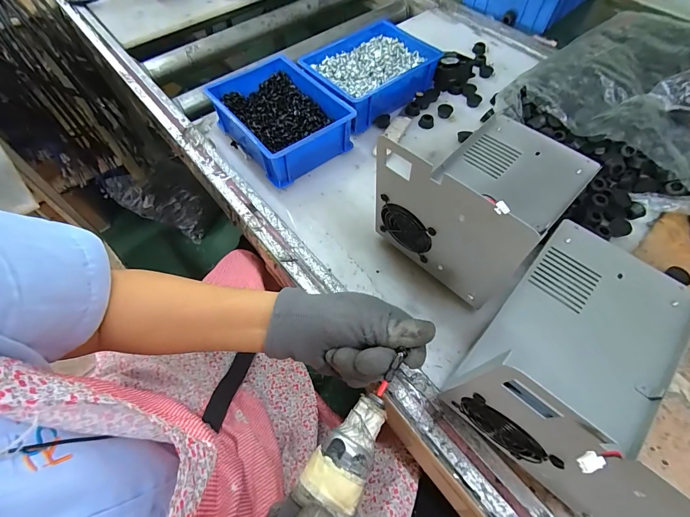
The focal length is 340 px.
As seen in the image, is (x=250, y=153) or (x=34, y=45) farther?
(x=34, y=45)

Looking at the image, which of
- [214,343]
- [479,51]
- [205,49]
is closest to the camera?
[214,343]

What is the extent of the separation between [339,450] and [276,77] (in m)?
0.54

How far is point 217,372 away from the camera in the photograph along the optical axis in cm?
45.3

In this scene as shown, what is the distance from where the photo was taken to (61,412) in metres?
0.17

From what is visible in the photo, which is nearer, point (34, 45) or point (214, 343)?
point (214, 343)

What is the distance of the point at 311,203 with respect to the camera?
47.9cm

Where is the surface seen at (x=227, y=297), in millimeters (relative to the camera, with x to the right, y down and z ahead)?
(-108, 35, 306)

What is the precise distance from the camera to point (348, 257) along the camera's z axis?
42.8 cm

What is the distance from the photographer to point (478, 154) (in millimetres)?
480

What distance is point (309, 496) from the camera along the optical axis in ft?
0.73

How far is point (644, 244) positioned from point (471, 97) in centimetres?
33.9

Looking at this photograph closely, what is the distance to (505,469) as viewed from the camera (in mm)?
313

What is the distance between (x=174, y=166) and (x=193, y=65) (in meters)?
0.72

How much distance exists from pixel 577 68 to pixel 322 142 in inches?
15.77

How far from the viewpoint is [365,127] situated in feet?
1.81

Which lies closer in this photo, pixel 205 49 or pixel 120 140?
pixel 205 49

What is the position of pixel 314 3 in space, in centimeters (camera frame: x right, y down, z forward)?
(-7.7, -63.2, 84.1)

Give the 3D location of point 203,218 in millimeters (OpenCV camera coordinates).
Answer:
(-559, -157, 1325)

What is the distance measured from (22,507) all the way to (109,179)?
1296mm

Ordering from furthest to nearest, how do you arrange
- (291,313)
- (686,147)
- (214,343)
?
(686,147) → (214,343) → (291,313)

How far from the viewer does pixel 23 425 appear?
163mm

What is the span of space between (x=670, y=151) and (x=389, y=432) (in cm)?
51.7
